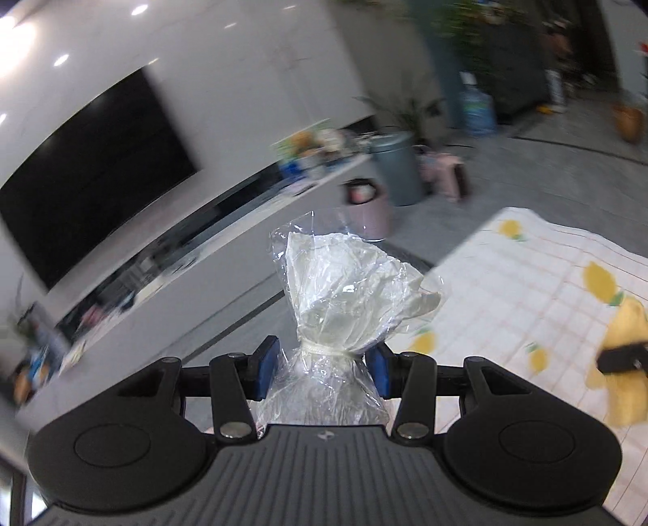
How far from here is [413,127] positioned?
71.32 inches

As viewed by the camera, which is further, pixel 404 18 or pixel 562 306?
pixel 404 18

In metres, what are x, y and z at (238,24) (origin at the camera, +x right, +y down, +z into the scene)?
(-0.491, -1.413, 1.257)

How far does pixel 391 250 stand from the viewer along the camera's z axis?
4.508 feet

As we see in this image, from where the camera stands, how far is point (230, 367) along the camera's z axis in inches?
3.60

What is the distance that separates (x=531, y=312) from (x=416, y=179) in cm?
135.2

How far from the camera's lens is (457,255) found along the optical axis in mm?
557

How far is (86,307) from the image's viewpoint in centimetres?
144.7

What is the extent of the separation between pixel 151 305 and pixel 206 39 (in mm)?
1499

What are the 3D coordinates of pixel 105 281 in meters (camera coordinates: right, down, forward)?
(-1.293, 0.064, 1.456)

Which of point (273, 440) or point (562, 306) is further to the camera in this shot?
point (562, 306)

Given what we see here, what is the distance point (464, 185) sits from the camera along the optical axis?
143.0 centimetres

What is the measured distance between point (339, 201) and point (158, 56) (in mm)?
1349

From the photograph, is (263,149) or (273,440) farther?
(263,149)

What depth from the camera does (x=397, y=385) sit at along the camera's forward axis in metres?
0.102

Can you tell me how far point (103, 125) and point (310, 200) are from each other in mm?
1206

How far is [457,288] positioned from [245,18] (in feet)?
5.954

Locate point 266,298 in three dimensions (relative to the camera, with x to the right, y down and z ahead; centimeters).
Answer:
(-28.9, 13.8, 148.7)

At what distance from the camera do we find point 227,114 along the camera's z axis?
145.9 centimetres

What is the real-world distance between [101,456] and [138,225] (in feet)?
5.720

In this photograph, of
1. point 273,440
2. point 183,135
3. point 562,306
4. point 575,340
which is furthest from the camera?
point 183,135

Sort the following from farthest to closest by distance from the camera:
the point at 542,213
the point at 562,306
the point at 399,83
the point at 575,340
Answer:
the point at 399,83
the point at 542,213
the point at 562,306
the point at 575,340

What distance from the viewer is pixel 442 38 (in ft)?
5.922
